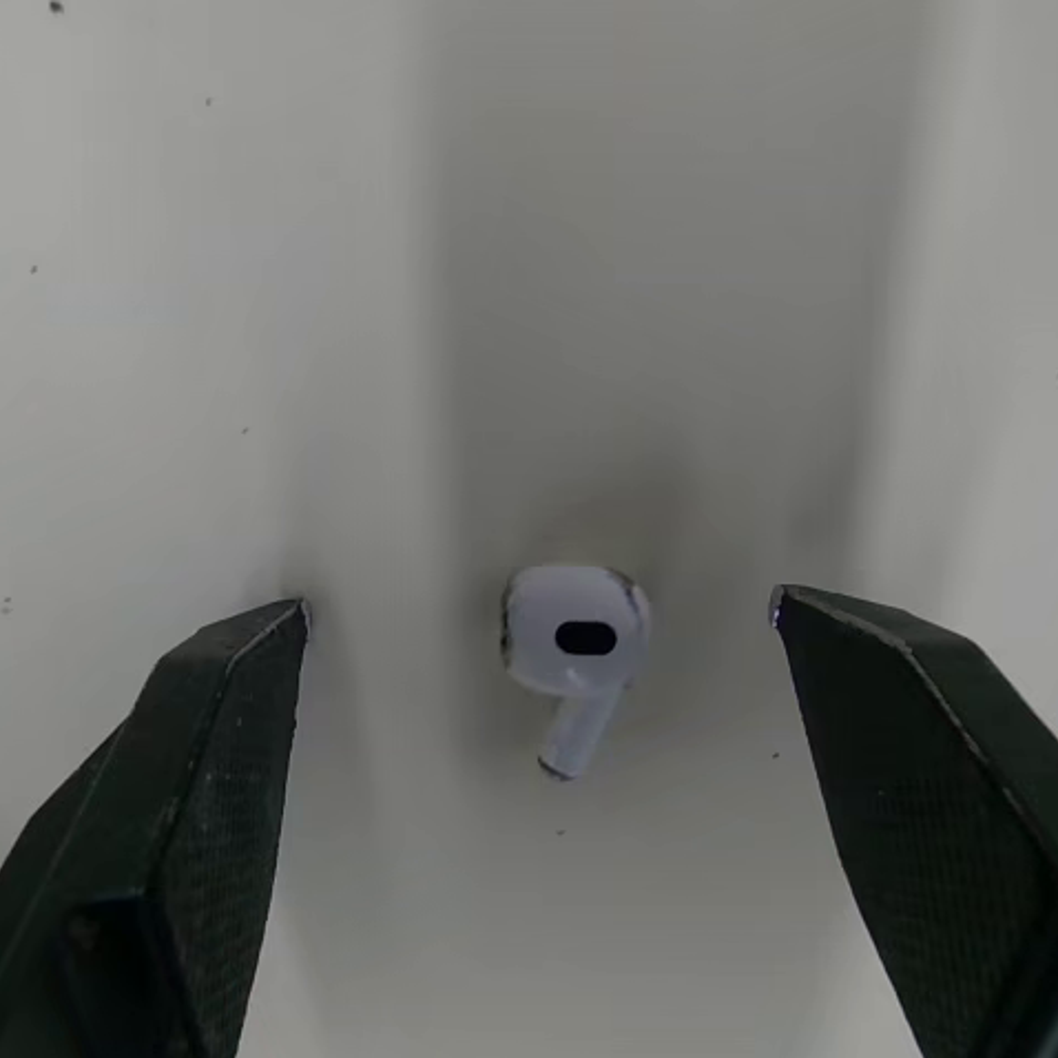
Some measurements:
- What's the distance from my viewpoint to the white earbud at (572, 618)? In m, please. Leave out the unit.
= 0.098
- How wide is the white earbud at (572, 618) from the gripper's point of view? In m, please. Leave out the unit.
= 0.014
